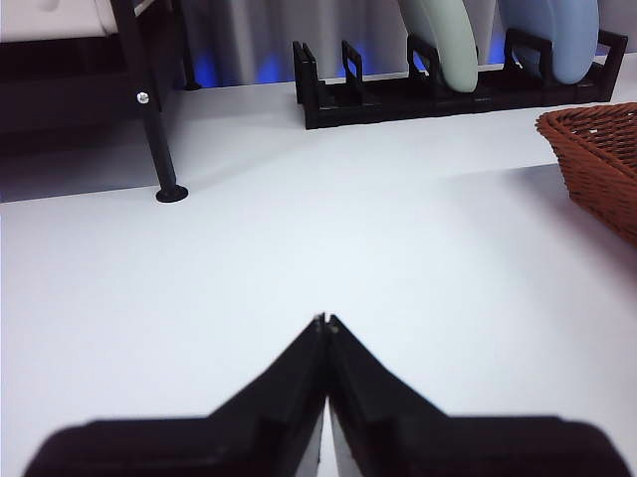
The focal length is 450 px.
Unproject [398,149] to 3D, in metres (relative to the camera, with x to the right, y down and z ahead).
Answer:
(0.078, -0.097, 0.485)

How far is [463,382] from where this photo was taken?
233 millimetres

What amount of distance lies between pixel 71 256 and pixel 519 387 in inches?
12.43

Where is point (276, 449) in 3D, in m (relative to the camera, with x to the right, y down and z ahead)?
(-0.007, 0.031, 0.066)

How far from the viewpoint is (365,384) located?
8.9 cm

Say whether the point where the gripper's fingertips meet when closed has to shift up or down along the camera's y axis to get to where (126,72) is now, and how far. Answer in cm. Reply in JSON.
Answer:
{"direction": "up", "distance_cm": 15.6}

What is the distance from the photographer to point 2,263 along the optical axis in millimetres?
337

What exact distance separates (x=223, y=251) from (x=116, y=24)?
0.19 meters

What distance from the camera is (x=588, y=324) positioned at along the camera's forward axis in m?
0.26

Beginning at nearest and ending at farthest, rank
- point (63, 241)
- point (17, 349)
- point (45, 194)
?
point (17, 349) → point (63, 241) → point (45, 194)

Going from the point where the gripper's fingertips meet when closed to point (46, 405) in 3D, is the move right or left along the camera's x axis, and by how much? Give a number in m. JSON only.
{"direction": "left", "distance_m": 0.144}

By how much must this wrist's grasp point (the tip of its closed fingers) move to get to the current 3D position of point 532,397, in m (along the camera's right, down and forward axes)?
(0.102, 0.052, 0.092)

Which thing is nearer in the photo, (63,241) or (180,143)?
(63,241)

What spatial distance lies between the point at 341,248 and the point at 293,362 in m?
0.24

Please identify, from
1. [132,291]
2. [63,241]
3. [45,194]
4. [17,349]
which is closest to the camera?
[17,349]

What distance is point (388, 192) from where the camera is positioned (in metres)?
0.41

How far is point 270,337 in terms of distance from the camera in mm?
265

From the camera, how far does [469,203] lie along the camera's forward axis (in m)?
0.39

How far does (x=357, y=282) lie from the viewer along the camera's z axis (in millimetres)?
303

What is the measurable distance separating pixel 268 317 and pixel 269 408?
0.661ft

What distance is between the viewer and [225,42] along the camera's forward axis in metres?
0.70

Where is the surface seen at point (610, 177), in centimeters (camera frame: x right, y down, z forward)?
(18.5, -4.0, 29.6)

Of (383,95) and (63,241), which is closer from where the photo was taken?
(63,241)

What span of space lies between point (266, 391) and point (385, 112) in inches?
20.00

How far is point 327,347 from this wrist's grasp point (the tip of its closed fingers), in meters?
0.02

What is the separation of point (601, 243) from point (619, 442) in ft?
0.55

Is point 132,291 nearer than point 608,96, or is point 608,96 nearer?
point 132,291
